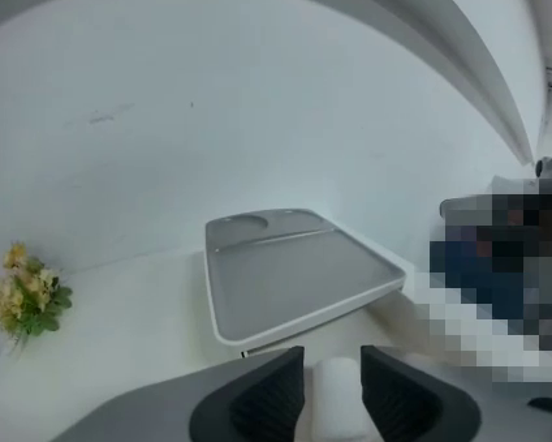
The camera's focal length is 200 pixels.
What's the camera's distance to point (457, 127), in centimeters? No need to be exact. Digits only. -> 65
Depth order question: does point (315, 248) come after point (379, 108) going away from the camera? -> Nope.
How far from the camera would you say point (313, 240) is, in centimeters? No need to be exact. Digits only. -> 27
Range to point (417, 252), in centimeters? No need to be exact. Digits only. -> 86
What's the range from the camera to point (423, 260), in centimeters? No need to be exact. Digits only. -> 94
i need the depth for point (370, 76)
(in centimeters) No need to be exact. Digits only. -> 45
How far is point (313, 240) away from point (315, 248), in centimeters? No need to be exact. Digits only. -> 2
